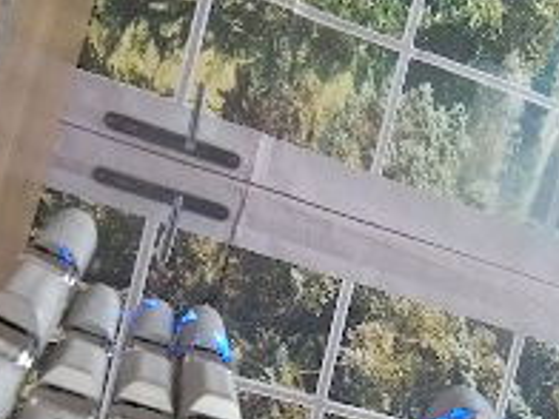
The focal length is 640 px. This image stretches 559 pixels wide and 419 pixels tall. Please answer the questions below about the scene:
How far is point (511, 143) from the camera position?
68.6cm

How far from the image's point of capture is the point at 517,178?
68.5 cm

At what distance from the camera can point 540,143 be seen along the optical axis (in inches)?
27.32

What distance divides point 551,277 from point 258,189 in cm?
32.3

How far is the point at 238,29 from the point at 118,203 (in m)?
0.18

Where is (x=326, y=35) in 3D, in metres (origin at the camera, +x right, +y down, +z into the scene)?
(0.041, -0.144, 0.649)

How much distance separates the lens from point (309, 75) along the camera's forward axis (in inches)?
25.17

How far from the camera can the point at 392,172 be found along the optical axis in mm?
651

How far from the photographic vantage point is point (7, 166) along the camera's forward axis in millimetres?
394

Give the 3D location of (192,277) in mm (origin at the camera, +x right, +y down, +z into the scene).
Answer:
(-82, 61, 586)

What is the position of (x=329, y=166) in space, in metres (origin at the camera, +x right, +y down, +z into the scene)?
(0.045, -0.033, 0.635)

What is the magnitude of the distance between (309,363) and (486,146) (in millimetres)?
269

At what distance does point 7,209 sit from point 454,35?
0.46m

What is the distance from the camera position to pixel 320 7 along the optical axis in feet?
2.13

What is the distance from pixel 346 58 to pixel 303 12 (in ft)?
0.18

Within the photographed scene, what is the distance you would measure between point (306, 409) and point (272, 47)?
1.038 feet

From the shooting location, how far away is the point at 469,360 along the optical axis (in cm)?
65.3

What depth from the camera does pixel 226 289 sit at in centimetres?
59.4
